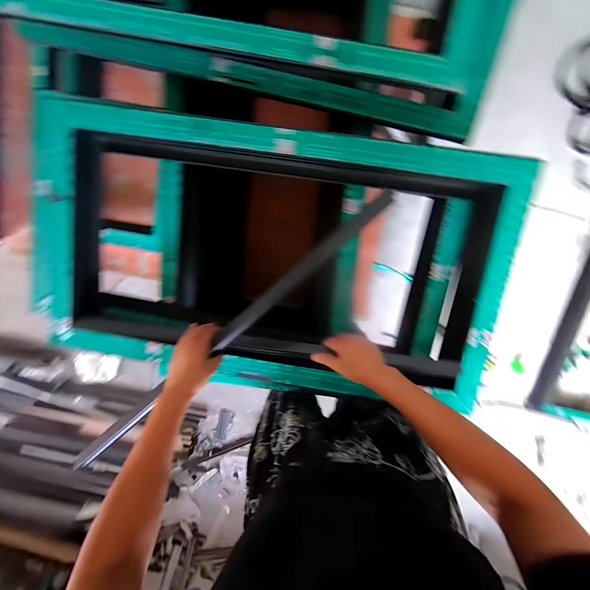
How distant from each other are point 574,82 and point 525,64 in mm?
222

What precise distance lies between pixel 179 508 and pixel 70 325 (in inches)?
61.43

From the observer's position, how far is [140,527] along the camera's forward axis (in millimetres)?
322

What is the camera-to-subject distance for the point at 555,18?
1.04 meters

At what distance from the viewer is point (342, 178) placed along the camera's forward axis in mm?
498

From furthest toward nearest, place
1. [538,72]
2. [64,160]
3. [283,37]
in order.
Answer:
[538,72], [64,160], [283,37]

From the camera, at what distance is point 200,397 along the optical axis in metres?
1.37

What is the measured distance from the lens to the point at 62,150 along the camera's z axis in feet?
1.59

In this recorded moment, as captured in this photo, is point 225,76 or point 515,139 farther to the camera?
point 515,139

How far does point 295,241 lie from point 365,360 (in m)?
1.21

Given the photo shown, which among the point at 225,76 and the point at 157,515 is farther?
the point at 225,76

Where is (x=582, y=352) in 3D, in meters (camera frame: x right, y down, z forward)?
(1.476, 0.293, 1.325)

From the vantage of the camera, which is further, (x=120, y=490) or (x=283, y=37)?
(x=283, y=37)

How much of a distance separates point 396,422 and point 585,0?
1.77m

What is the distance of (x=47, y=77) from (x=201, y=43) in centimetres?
104.0

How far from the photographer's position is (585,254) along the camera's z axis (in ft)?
4.22

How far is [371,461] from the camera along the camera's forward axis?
388mm

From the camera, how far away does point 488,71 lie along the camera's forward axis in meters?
0.47

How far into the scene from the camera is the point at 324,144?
463 millimetres

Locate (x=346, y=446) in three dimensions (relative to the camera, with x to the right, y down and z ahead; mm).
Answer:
(88, 259, 440)

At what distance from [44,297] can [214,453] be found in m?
1.26

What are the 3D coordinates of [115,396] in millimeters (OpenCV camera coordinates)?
(-1027, 583, 1478)

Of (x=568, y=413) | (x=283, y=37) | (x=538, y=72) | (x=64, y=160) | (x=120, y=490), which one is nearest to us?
(x=120, y=490)
